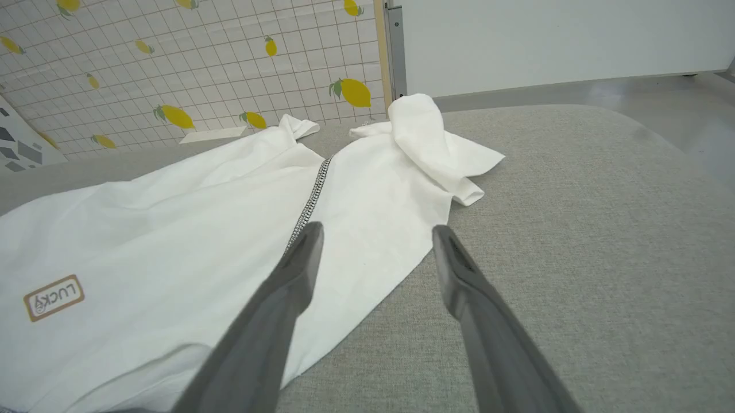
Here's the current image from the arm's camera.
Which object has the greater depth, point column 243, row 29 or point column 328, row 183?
Point column 243, row 29
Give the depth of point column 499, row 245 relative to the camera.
19.8cm
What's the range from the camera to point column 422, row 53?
92.0cm
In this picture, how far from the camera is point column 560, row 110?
33.8cm
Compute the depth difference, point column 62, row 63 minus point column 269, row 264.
58.0cm
